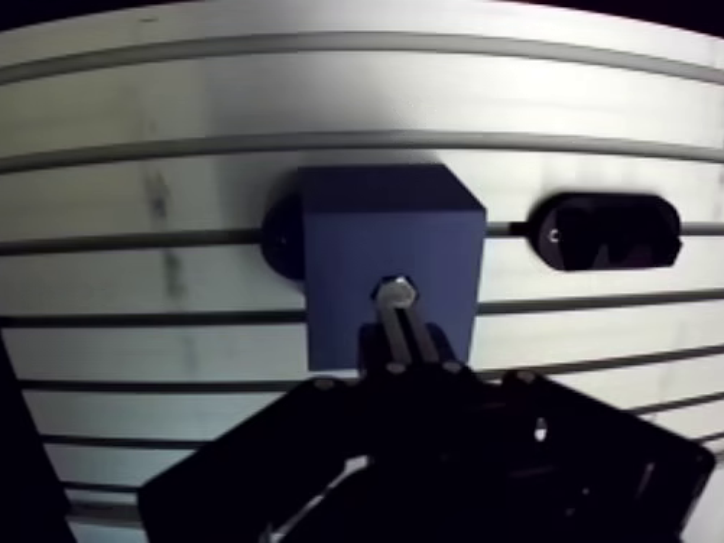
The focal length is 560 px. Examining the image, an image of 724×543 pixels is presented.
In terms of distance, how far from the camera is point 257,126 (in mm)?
263

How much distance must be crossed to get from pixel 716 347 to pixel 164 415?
1.359 feet

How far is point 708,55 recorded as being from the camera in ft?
0.877

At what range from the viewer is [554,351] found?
1.136 feet

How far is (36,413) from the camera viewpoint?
32.7 cm

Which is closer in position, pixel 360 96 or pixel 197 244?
pixel 360 96

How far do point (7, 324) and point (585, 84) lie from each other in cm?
37.2

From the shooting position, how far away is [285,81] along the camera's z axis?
25.6 centimetres

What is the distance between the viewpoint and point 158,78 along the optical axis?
9.70 inches

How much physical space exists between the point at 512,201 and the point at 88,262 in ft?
0.781

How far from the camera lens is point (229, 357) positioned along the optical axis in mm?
321

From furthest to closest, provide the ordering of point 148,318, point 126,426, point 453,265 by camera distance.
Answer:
point 126,426
point 148,318
point 453,265

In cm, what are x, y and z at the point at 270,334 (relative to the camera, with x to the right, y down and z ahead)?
(-5.3, 3.6, 31.8)

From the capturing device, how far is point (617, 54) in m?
0.270

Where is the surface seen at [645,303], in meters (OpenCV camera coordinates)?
(0.192, 0.021, 0.340)

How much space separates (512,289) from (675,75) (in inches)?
6.50

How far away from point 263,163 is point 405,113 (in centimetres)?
7.5

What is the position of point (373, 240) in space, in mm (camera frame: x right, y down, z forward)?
(5, -12, 221)

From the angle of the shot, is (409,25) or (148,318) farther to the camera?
(148,318)

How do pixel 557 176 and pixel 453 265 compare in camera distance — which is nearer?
pixel 453 265

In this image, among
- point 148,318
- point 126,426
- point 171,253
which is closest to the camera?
point 171,253

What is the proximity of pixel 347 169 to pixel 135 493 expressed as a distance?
0.289m

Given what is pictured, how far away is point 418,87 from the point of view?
26.4 centimetres
